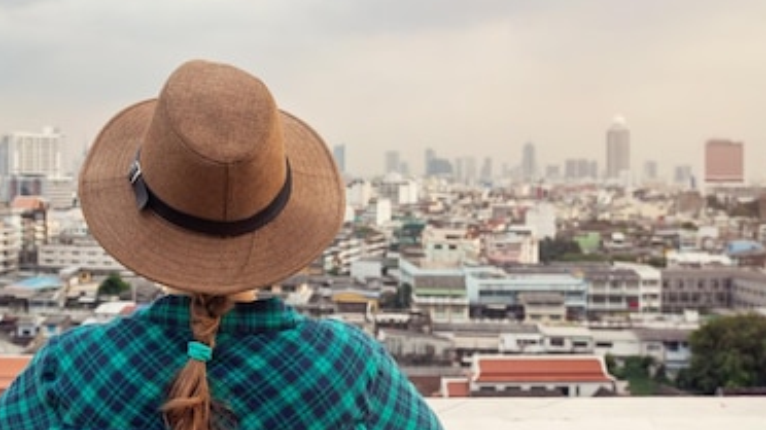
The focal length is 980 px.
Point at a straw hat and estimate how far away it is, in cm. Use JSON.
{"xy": [211, 186], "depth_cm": 107.0}
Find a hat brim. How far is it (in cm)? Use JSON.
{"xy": [204, 249], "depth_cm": 110.2}
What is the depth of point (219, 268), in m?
1.093
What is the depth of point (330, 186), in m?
1.242
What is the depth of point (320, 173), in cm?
123.9
